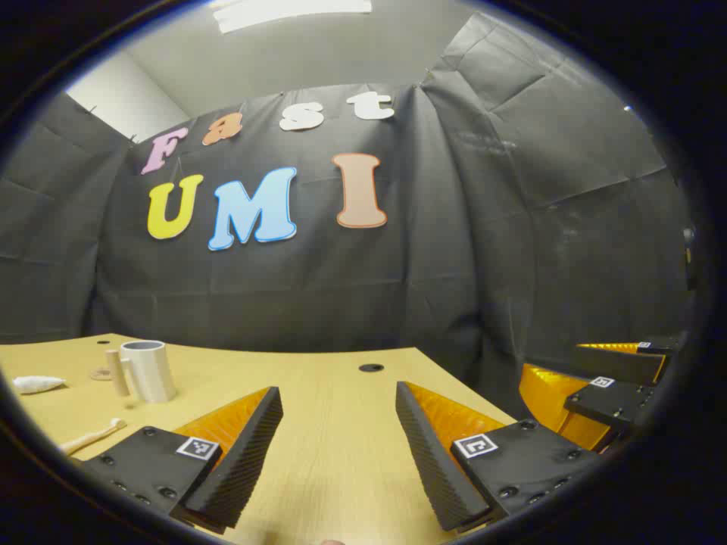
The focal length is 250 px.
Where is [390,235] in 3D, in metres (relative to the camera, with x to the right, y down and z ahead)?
(0.102, -0.156, 0.898)

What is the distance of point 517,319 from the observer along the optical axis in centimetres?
66.6

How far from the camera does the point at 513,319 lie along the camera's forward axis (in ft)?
2.20

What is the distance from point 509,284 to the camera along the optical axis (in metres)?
0.70

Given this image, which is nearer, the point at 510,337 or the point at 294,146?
the point at 510,337

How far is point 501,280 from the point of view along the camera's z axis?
0.71 m

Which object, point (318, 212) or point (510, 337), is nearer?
point (510, 337)

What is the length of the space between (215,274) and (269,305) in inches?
10.57

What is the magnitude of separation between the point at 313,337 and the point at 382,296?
30.2cm

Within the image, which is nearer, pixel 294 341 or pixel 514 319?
pixel 514 319

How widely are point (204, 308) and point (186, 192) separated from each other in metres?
0.63

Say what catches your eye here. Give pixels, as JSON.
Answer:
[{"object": "pale wooden desktop", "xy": [339, 455]}]

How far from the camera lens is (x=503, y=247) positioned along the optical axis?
0.72m

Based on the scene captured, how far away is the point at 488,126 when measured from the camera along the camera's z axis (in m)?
0.79

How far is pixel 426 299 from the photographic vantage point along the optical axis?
0.80 meters

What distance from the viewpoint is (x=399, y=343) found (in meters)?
0.84

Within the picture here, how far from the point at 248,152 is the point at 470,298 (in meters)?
1.15

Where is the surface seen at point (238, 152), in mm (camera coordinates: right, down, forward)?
(-558, -642, 886)
